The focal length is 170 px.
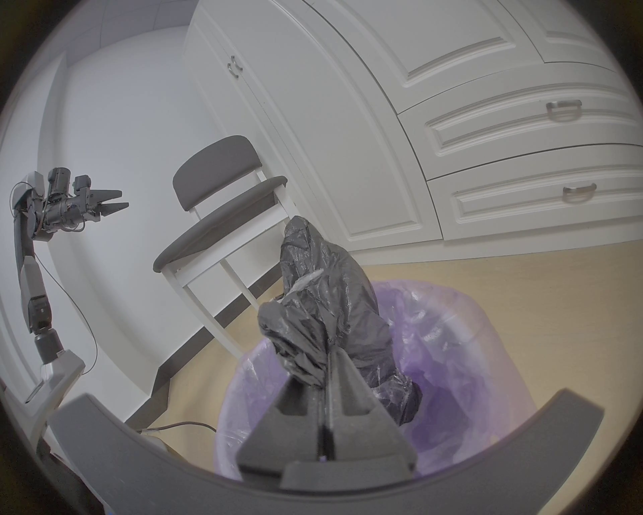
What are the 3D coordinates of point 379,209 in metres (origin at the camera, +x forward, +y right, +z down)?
(0.533, 0.187, -0.156)

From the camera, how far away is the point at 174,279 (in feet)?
1.11

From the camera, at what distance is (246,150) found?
61.9 centimetres

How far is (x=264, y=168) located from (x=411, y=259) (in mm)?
749

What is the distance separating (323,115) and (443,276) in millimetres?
602

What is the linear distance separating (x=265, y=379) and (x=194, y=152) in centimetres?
131.6

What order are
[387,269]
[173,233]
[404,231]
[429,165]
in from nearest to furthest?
[429,165], [404,231], [387,269], [173,233]

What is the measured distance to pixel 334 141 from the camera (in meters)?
0.48

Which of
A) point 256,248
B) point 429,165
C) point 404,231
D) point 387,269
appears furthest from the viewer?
point 256,248

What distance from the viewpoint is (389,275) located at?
591 mm

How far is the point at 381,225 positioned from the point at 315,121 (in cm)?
40.5

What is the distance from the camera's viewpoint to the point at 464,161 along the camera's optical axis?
0.981 feet

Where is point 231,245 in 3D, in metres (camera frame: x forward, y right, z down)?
(0.364, -0.202, -0.029)

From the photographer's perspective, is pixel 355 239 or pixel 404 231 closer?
pixel 404 231

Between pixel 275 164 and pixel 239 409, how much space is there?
80.6cm

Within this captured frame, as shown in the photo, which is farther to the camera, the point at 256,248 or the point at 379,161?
the point at 256,248

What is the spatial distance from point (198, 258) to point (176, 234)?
725 millimetres

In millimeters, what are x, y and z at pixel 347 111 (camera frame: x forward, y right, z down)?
(392, 74, -407)

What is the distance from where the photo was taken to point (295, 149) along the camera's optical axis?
0.58 metres

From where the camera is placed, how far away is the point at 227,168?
2.009ft

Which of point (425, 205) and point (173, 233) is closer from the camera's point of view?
point (425, 205)

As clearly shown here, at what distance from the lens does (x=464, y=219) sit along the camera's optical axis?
375mm

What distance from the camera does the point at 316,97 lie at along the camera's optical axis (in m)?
0.41
